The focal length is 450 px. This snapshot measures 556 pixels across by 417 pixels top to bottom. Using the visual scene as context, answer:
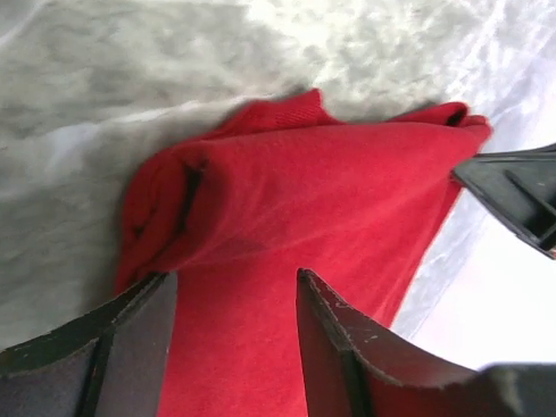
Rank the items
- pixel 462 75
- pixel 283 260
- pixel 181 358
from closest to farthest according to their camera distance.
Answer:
pixel 181 358 < pixel 283 260 < pixel 462 75

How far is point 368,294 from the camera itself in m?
0.28

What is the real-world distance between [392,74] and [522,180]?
163 millimetres

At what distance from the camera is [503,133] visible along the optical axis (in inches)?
17.64

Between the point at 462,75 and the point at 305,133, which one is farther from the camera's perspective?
the point at 462,75

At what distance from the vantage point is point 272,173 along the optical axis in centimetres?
13.7

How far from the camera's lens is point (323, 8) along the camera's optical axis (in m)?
0.15

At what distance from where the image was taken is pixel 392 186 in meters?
0.20

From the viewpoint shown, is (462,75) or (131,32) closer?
(131,32)

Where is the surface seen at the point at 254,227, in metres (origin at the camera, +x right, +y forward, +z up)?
(-0.008, 0.145, -0.006)

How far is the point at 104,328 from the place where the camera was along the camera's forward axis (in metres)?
0.09

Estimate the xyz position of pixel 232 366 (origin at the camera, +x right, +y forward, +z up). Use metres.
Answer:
(-0.021, 0.198, -0.072)

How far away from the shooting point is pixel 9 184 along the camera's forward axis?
0.10 meters

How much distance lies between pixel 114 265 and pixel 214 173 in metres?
0.04

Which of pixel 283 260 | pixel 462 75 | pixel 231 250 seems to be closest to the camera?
pixel 231 250

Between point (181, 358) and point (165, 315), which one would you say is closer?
point (165, 315)

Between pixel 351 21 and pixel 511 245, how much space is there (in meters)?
0.66

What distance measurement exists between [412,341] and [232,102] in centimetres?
66.9

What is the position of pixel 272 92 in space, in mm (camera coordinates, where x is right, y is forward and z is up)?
(-2, 152, 39)

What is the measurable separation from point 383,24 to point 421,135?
0.06 m

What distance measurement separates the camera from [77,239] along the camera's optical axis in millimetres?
120

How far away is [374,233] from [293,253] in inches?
2.86

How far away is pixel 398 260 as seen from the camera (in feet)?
0.96
